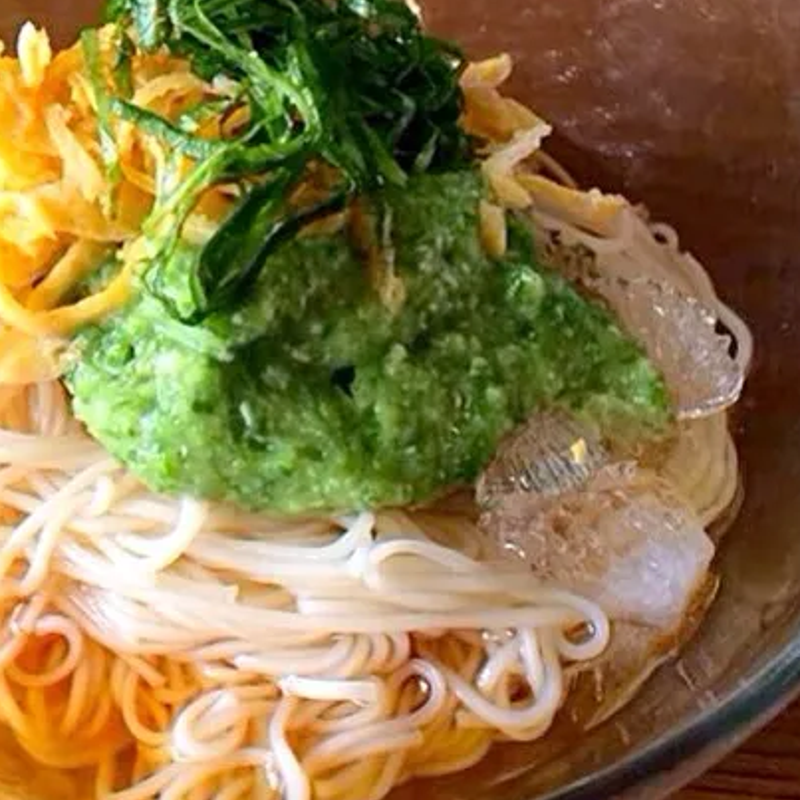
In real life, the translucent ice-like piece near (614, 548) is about 37 mm long.
